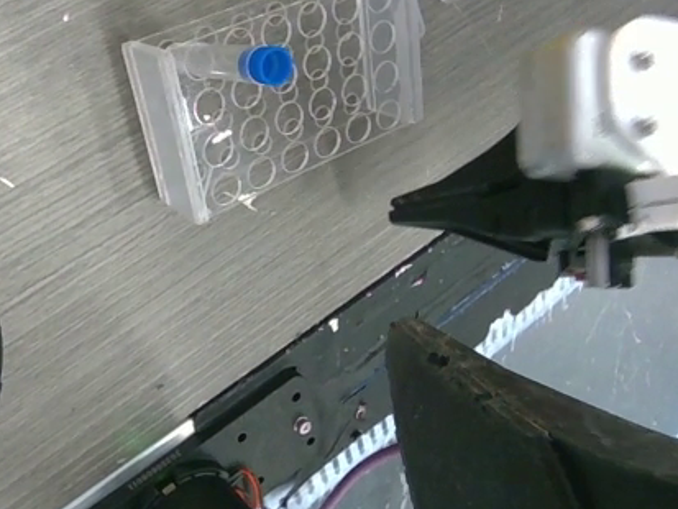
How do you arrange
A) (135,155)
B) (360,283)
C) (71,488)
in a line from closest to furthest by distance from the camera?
1. (135,155)
2. (71,488)
3. (360,283)

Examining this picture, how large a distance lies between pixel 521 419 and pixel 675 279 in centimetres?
68.4

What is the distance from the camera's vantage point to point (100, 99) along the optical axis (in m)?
0.283

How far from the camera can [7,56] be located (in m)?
0.251

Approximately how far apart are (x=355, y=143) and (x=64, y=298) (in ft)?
0.557

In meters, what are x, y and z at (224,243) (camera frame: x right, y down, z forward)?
(-0.059, -0.005, 0.355)

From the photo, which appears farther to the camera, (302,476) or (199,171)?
(302,476)

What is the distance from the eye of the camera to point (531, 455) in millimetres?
90

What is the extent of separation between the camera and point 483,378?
0.361 feet

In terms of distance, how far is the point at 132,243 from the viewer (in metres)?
0.318

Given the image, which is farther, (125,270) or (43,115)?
(125,270)

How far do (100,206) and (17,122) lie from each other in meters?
0.054

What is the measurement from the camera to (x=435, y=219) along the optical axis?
0.353 metres

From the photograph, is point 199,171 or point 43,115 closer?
point 43,115

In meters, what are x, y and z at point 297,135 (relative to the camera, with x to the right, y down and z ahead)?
(-0.021, -0.059, 0.351)

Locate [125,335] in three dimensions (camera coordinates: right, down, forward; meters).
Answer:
(-0.104, 0.040, 0.335)

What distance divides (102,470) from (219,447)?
0.066m

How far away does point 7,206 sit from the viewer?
271 mm

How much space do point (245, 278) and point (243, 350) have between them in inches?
1.78

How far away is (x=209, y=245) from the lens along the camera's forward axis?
34.9 cm

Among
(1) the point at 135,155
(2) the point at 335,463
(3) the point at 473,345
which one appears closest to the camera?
(1) the point at 135,155

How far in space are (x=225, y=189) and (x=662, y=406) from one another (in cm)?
64.4

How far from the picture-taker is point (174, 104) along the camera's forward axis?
0.953 ft
